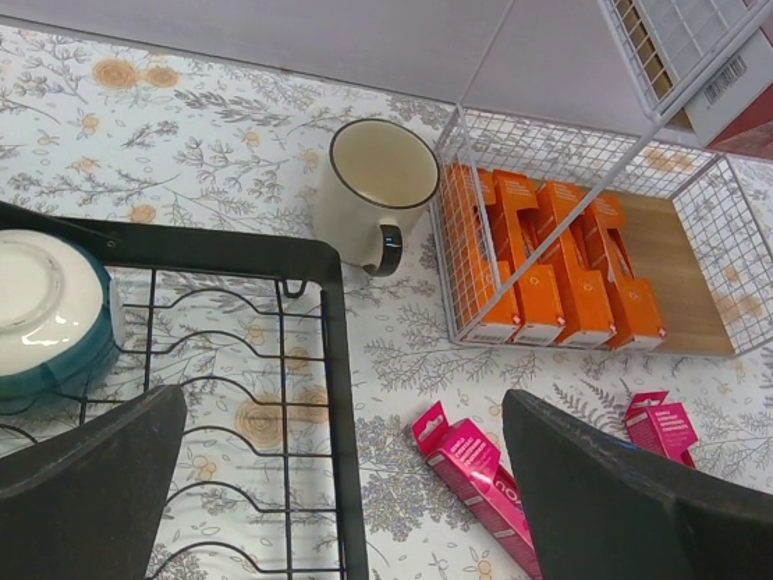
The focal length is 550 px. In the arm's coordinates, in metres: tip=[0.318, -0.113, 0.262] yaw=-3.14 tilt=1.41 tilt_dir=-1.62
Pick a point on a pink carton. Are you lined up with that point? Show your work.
Pink carton: pixel (659, 427)
Spot straight below the gripper: (240, 542)
Offset right in the image ≈ 0.318 m
Offset up in the image ≈ 0.096 m
Image right, in the arm's axes = (cos(yaw), sin(yaw)) = (cos(-3.14), sin(-3.14)) = (-1.000, -0.002)
Image up, in the arm's axes = (-sin(yaw), cos(yaw)) = (0.002, -1.000)
Move = offset right * image right + offset up * image up = 0.318 * (-1.000, -0.002) + 0.096 * (0.002, -1.000) = (-0.318, -0.097) m
New position = tip + move = (0.318, -0.113) + (-0.318, -0.097) = (0.000, -0.210) m
Length of the move = sqrt((-0.318)^2 + (-0.097)^2) = 0.332 m
Lined up (within 0.02 m)? 0.332 >= 0.02, so no
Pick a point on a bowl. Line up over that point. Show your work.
Bowl: pixel (18, 331)
Spot straight below the gripper: (240, 542)
Offset right in the image ≈ -0.137 m
Offset up in the image ≈ 0.087 m
Image right, in the arm's axes = (cos(yaw), sin(yaw)) = (cos(-3.14), sin(-3.14)) = (-1.000, -0.002)
Image up, in the arm's axes = (-sin(yaw), cos(yaw)) = (0.002, -1.000)
Move = offset right * image right + offset up * image up = -0.137 * (-1.000, -0.002) + 0.087 * (0.002, -1.000) = (0.137, -0.087) m
New position = tip + move = (0.318, -0.113) + (0.137, -0.087) = (0.455, -0.200) m
Length of the move = sqrt(0.137^2 + (-0.087)^2) = 0.162 m
Already lined up (within 0.02 m)? 0.162 >= 0.02, so no
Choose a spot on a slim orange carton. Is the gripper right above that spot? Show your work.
Slim orange carton: pixel (511, 218)
Spot straight below the gripper: (240, 542)
Offset right in the image ≈ 0.202 m
Offset up in the image ≈ 0.272 m
Image right, in the arm's axes = (cos(yaw), sin(yaw)) = (cos(-3.14), sin(-3.14)) = (-1.000, -0.002)
Image up, in the arm's axes = (-sin(yaw), cos(yaw)) = (0.002, -1.000)
Move = offset right * image right + offset up * image up = 0.202 * (-1.000, -0.002) + 0.272 * (0.002, -1.000) = (-0.201, -0.272) m
New position = tip + move = (0.318, -0.113) + (-0.201, -0.272) = (0.117, -0.385) m
Length of the move = sqrt((-0.201)^2 + (-0.272)^2) = 0.338 m
Lined up (within 0.02 m)? 0.338 >= 0.02, so no
